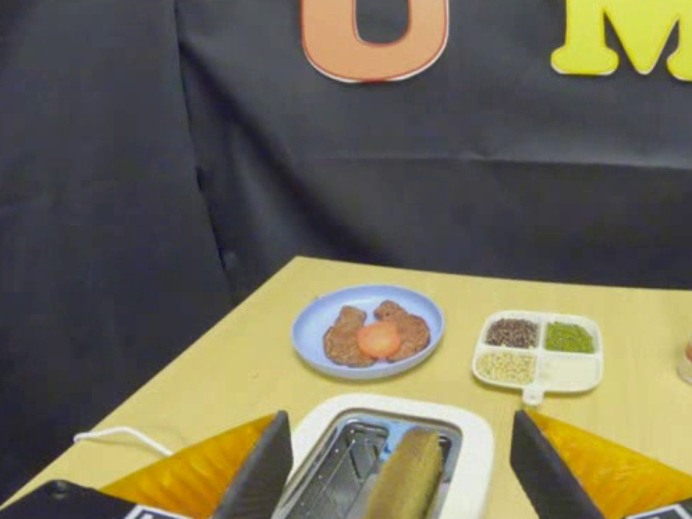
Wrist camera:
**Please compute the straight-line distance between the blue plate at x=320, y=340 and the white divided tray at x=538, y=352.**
It's about 28.0 cm.

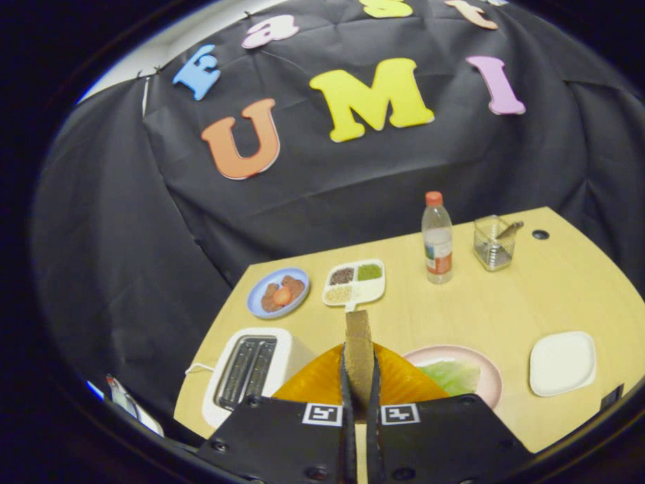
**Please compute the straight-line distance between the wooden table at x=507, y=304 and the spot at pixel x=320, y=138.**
It's about 76.6 cm.

